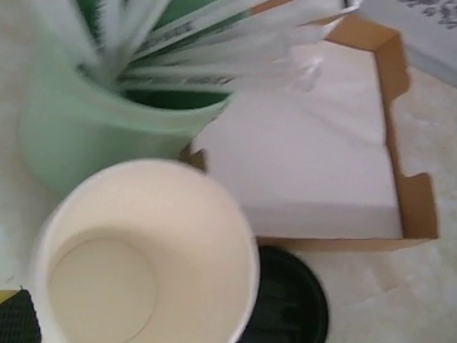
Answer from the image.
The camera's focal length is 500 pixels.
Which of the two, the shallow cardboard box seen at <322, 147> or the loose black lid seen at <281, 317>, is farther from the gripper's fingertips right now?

the shallow cardboard box

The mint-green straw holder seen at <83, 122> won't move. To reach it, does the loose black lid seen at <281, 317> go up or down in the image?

up

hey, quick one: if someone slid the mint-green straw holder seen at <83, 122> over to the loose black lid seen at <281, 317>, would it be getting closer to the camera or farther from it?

farther

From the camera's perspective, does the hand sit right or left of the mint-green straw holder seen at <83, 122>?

right

